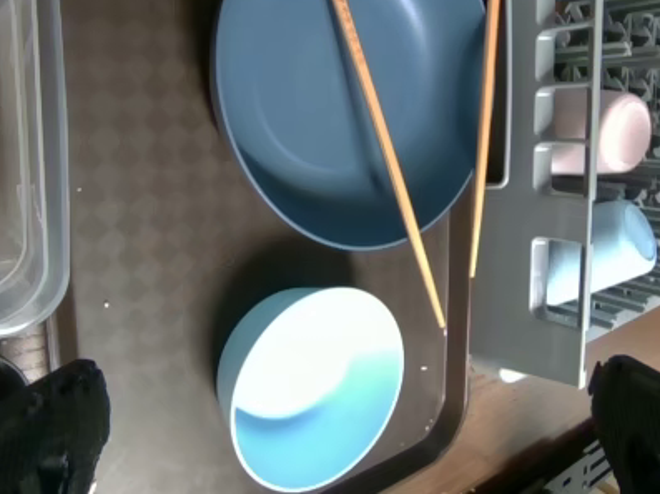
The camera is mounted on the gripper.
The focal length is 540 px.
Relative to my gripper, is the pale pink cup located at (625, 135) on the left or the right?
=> right
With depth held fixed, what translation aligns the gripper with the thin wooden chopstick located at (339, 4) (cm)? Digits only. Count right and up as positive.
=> (-0.4, 3.3)
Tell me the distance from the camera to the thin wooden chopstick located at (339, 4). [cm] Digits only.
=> 32.3
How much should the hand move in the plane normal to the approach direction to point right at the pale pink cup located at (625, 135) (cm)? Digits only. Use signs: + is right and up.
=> (19.8, -5.7)
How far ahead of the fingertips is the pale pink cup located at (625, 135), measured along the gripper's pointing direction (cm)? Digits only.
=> 29.0
